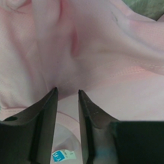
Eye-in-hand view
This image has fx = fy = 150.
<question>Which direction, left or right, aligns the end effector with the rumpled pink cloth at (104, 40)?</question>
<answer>right</answer>
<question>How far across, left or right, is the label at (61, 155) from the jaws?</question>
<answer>left: 0.9 cm</answer>
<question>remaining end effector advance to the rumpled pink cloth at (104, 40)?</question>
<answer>approx. 0.9 cm</answer>
